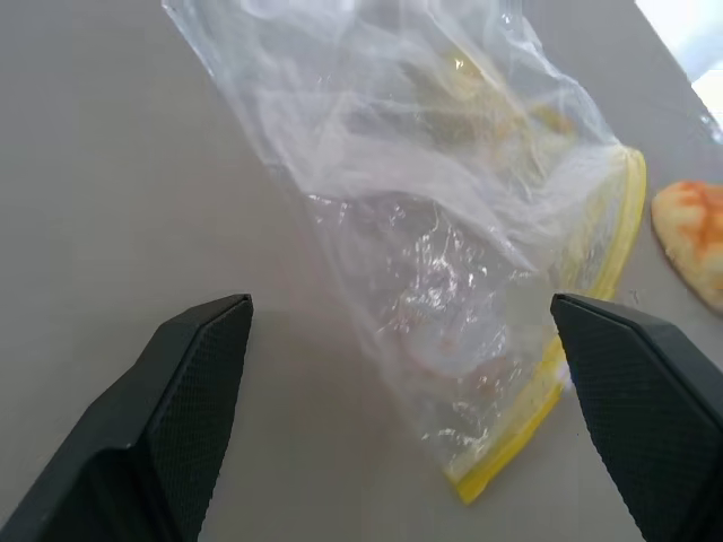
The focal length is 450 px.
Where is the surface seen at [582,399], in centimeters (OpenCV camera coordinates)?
(4.5, 2.6, 9.0)

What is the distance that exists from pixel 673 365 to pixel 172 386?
0.07 m

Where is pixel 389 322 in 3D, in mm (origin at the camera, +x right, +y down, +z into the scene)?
(8, 14, 125)

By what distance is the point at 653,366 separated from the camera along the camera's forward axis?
0.07 meters

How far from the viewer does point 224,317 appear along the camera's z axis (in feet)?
0.28

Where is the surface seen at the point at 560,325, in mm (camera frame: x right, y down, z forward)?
(45, 12, 100)

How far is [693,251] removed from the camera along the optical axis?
28.6cm

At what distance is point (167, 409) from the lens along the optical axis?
0.202 ft

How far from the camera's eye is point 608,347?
8.0 centimetres

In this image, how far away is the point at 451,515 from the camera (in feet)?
0.40

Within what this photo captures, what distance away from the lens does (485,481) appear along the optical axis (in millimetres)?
130

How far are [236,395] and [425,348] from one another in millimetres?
58

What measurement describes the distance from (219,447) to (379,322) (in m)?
0.06

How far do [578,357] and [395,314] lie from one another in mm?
50

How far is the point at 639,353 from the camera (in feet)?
0.23

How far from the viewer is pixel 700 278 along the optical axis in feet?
0.95

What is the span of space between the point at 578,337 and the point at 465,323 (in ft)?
0.14
